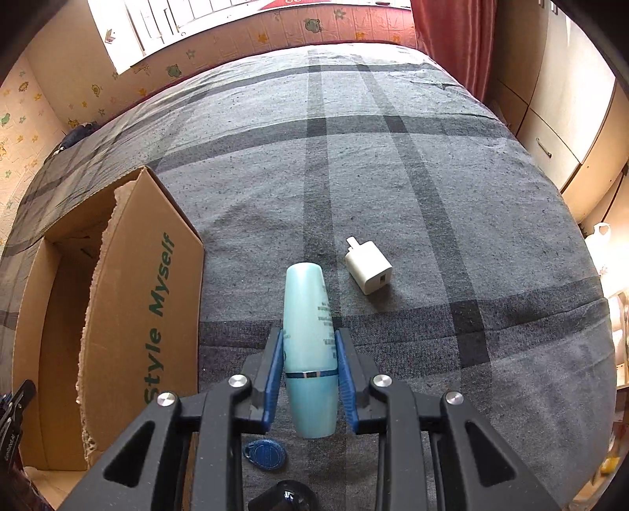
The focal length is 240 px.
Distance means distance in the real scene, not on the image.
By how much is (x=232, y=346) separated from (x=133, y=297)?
3.55 inches

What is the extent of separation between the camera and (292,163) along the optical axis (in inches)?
10.70

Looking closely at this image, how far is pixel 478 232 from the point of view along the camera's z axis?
194 mm

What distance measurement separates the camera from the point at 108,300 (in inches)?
3.87

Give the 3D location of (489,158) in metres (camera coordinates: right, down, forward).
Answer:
(0.245, -0.156, 0.235)

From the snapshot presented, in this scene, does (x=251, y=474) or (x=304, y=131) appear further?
(x=304, y=131)

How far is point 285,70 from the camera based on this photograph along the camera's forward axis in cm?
43.7

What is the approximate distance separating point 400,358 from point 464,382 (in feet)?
0.19

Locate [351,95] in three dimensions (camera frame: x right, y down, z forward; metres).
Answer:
(0.073, -0.317, 0.344)

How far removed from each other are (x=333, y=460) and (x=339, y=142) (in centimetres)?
33.7

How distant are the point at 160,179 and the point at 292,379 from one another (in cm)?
36.6

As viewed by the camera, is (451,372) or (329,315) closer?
(329,315)

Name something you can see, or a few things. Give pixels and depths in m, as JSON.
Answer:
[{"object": "grey plaid bed", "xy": [393, 177], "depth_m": 0.239}, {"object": "white charger", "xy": [368, 267], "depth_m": 0.175}, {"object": "blue key fob", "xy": [266, 454], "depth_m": 0.139}, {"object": "light blue bottle", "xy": [309, 338], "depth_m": 0.107}, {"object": "box", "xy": [149, 315], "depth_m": 0.133}]

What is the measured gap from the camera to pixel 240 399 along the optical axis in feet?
0.24

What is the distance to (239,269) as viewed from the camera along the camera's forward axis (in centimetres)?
21.4

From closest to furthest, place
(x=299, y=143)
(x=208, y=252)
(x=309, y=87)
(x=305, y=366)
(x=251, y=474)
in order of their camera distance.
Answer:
(x=305, y=366), (x=251, y=474), (x=208, y=252), (x=299, y=143), (x=309, y=87)

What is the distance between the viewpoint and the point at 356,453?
134mm

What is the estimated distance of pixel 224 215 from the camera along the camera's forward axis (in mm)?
244
